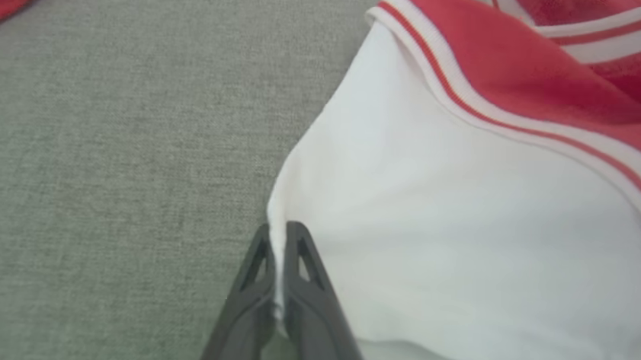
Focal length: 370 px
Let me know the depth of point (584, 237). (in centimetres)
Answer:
roughly 12.3 cm
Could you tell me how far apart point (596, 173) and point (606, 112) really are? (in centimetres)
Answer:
roughly 3.5 cm
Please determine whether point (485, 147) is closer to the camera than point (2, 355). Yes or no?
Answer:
no
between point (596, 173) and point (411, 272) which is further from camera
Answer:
point (596, 173)
